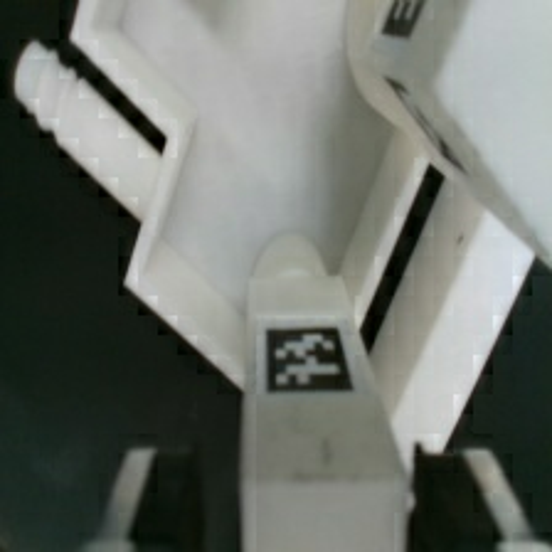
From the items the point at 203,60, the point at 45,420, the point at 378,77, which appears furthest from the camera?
the point at 45,420

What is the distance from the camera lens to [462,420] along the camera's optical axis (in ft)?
0.57

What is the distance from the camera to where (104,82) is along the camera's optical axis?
139 millimetres

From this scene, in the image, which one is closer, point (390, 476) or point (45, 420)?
point (390, 476)

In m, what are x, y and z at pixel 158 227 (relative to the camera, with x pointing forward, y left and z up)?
(0.134, 0.042, 0.008)

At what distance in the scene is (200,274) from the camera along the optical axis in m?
0.15

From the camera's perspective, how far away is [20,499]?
17.2cm

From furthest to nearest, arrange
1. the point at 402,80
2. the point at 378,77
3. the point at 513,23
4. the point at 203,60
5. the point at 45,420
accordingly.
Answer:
the point at 45,420, the point at 203,60, the point at 378,77, the point at 402,80, the point at 513,23

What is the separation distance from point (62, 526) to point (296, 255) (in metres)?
0.13

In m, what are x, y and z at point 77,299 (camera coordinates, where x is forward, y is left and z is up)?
(0.155, 0.080, -0.006)

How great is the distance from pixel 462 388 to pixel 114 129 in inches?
5.03

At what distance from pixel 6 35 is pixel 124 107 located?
1.67 inches

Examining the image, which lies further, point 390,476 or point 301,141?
point 301,141

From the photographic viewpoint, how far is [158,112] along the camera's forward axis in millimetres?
116

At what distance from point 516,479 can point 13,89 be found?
228 mm

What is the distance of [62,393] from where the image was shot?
0.535 feet

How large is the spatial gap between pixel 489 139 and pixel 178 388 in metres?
0.14

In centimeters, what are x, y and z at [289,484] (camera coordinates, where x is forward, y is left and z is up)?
(7.0, -0.2, -2.2)

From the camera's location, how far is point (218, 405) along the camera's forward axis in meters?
0.17

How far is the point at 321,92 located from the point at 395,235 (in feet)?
0.13

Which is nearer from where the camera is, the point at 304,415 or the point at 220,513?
the point at 304,415

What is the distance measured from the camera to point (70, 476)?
171 millimetres

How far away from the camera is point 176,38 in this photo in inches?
5.37
